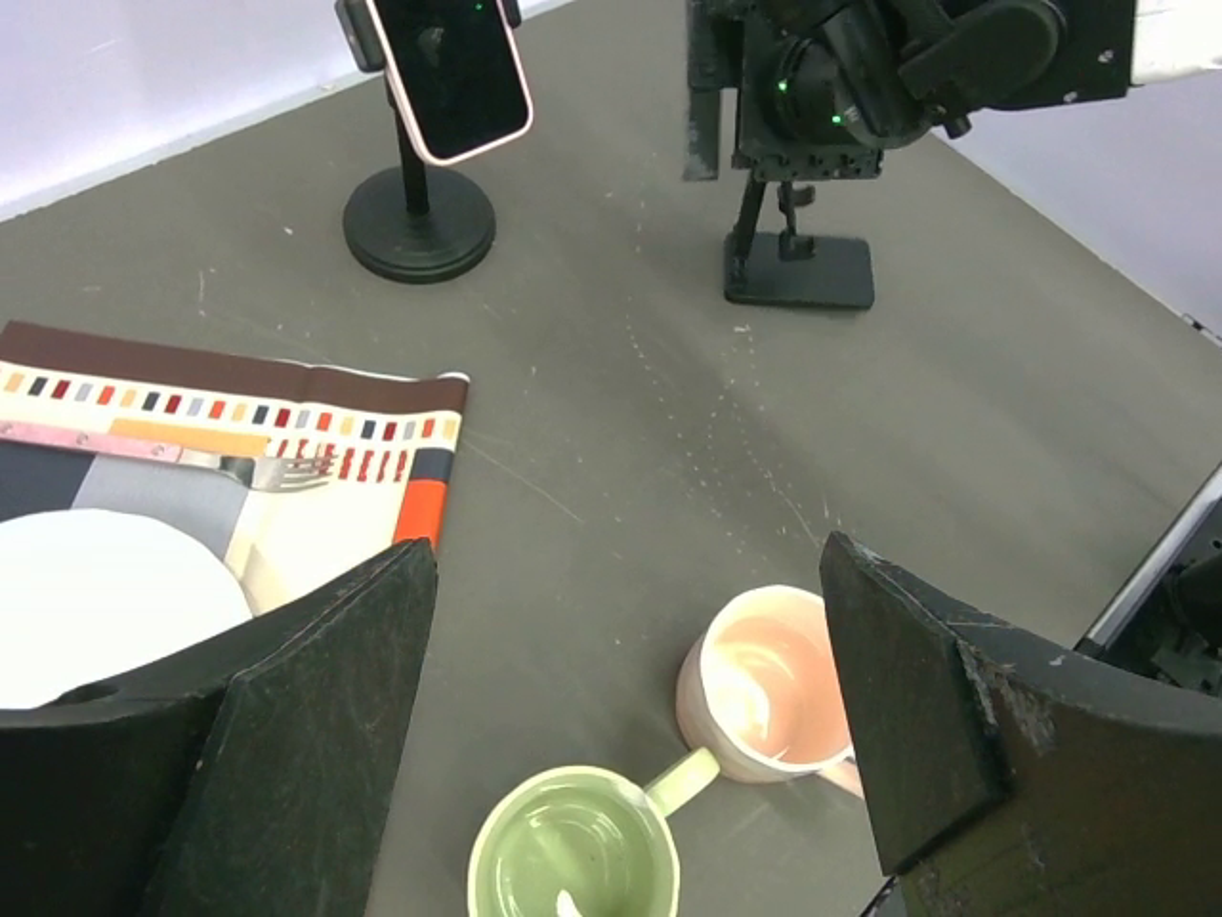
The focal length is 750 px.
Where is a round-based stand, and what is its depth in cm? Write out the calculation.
Pixel: (430, 247)
Endpoints: (342, 222), (495, 229)
Span in the image = √((495 − 342)² + (229 − 222)²) = 153 px
Real span ≈ 11.1 cm
Distance = focal length × real span / span in the image = 750 × 11.1 / 153 = 54.4 cm
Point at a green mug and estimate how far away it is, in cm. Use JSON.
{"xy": [579, 845], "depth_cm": 37.8}
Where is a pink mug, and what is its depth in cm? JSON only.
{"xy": [760, 705], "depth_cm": 42.7}
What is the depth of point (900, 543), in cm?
49.5
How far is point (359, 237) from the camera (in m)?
0.54
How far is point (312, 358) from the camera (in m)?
0.51
